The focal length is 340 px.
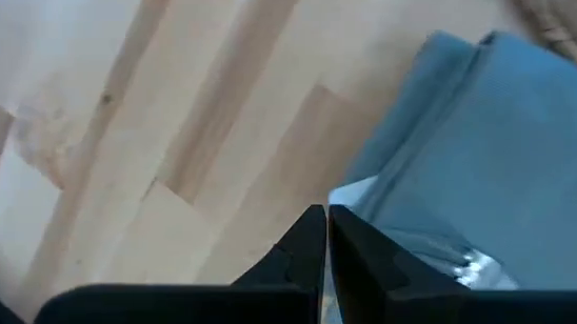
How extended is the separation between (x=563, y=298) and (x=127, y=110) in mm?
192

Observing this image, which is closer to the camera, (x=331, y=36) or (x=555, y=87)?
(x=555, y=87)

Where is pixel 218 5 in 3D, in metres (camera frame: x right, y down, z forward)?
(-0.032, -0.073, 0.159)

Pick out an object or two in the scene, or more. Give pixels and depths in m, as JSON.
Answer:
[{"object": "soft gray napkin", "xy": [525, 149], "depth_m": 0.107}]

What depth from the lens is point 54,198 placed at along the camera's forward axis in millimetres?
210

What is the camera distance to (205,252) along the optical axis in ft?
0.602

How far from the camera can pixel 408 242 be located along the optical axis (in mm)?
120

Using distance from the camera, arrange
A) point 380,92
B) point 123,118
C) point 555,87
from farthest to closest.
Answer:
1. point 123,118
2. point 380,92
3. point 555,87

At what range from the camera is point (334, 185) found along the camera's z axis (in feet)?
0.518

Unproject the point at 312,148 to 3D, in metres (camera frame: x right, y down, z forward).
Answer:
(0.011, -0.006, 0.158)

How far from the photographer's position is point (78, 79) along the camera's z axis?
0.189 m

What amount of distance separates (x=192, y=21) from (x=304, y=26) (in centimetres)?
5.6

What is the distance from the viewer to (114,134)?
18.8 centimetres

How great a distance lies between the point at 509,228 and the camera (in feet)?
0.368

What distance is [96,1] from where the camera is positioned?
17.8 cm

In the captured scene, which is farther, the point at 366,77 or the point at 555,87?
the point at 366,77

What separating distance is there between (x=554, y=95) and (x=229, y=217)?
0.143m
